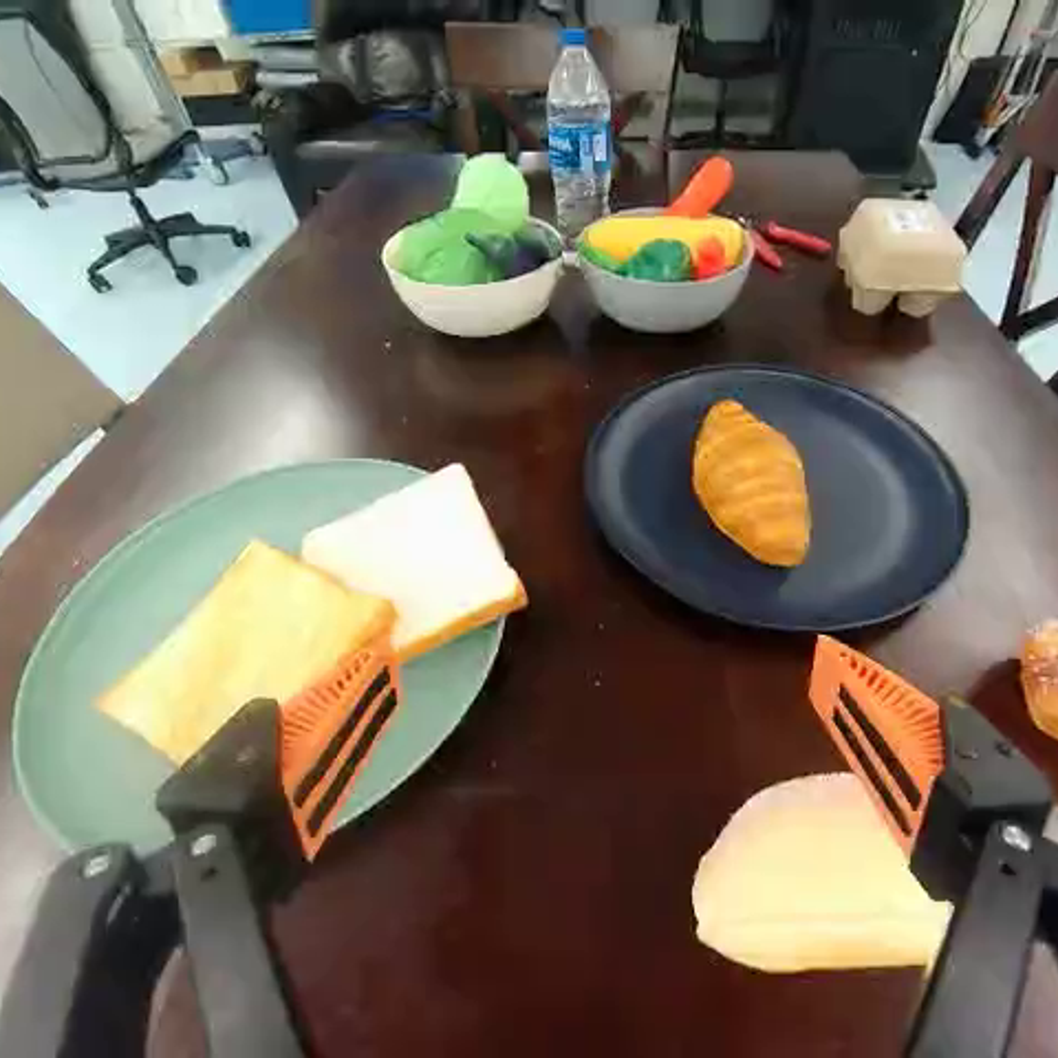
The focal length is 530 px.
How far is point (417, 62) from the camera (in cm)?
200.7
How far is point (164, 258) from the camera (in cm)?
239.7
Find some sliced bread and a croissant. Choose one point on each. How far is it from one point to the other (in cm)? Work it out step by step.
Sliced bread: at (408, 552), depth ≈ 30.2 cm
Croissant: at (757, 481), depth ≈ 32.3 cm
Offset across the image ≈ 21.1 cm
Depth offset = 32.3 - 30.2 = 2.1 cm
Distance = √(offset across the image² + depth offset²) = √(21.1² + 2.1²) = 21.2 cm
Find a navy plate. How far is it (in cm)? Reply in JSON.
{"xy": [880, 530], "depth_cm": 34.8}
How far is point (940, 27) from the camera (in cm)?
212.2
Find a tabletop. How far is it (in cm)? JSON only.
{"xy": [585, 884], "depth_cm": 22.6}
